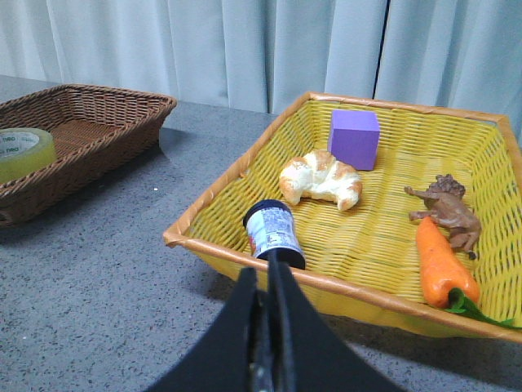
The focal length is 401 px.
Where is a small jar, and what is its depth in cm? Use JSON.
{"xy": [275, 233], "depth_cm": 35.0}
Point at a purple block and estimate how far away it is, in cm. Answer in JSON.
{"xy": [355, 139], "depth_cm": 51.9}
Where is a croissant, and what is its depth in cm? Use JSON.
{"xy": [320, 181], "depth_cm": 47.1}
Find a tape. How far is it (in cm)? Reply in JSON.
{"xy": [24, 150], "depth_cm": 47.3}
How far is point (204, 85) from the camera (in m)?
0.81
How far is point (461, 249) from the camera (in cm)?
40.4
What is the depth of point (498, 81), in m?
0.64
